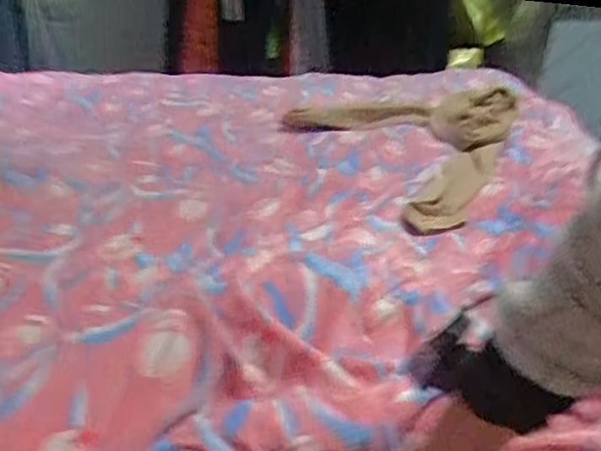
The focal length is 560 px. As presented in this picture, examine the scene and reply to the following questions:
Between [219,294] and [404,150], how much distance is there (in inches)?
26.92

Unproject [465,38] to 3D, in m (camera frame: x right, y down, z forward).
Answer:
(0.722, -0.817, 2.455)

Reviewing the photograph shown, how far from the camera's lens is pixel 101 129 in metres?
1.55

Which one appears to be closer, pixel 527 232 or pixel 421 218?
pixel 527 232

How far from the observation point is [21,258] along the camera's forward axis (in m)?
0.87

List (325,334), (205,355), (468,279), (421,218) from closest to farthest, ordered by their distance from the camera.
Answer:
(205,355), (325,334), (468,279), (421,218)

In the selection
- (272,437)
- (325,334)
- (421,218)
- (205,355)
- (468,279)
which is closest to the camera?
(272,437)

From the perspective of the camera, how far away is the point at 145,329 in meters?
0.63

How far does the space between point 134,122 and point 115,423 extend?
0.93 meters

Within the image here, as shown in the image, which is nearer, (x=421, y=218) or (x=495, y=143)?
(x=421, y=218)

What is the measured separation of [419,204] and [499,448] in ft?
1.73

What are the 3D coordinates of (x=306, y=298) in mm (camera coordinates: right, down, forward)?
(8, 94, 723)

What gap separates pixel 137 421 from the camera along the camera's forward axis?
1.918 feet

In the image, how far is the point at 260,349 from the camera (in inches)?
25.96

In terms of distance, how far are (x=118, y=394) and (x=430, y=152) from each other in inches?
33.66

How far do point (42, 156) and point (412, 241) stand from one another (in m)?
0.79

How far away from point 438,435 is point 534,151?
82.4 cm

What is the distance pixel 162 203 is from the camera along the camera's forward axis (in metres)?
1.07

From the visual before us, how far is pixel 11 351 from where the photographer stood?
0.73 m

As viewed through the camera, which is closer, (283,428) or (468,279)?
(283,428)

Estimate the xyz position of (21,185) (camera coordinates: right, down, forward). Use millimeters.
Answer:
(-553, -79, 1113)

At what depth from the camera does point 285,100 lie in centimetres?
166.7

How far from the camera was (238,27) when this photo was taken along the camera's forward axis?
2169 millimetres
